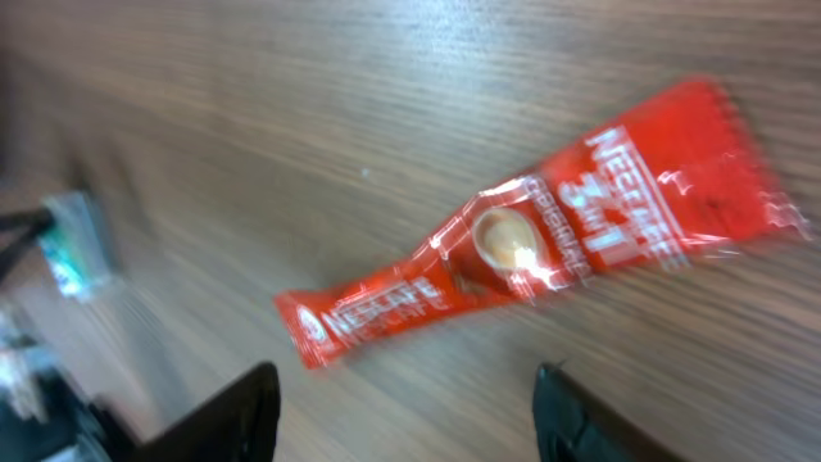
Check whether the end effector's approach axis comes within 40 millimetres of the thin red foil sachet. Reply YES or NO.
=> NO
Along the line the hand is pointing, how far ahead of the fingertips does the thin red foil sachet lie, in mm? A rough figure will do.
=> Along where the gripper points, the separation between its tips and the thin red foil sachet is 15 millimetres.
